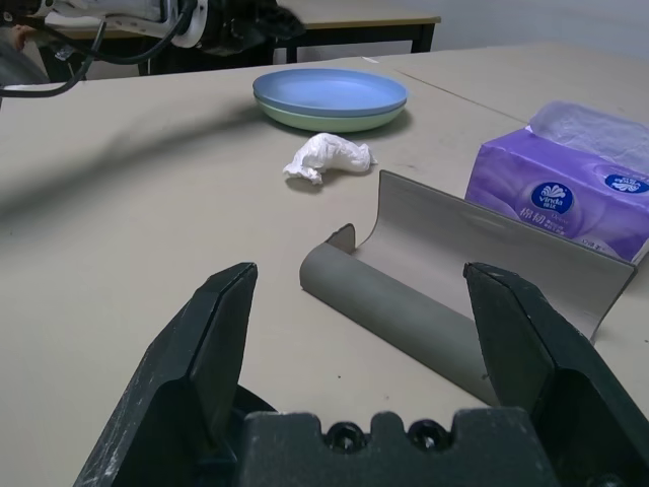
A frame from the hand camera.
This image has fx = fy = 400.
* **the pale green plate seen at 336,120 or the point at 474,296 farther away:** pale green plate seen at 336,120
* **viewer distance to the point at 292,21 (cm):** 43.2
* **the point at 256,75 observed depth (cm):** 65.2
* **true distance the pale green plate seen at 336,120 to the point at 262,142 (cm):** 8.3
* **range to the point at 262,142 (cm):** 43.0
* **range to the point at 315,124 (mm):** 438
